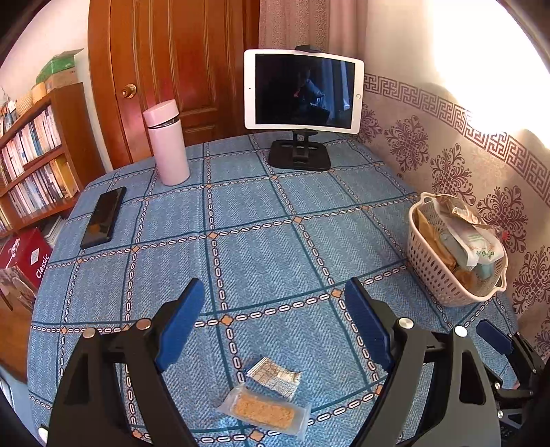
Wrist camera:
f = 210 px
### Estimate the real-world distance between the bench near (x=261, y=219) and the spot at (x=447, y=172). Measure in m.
0.360

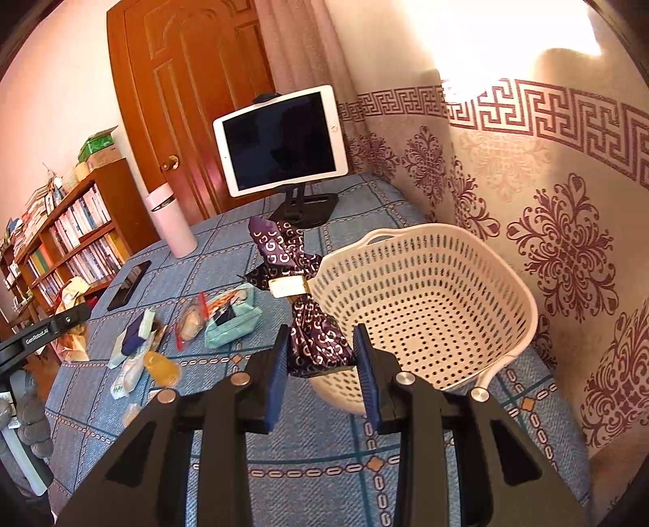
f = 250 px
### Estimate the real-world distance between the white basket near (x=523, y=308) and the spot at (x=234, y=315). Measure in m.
0.273

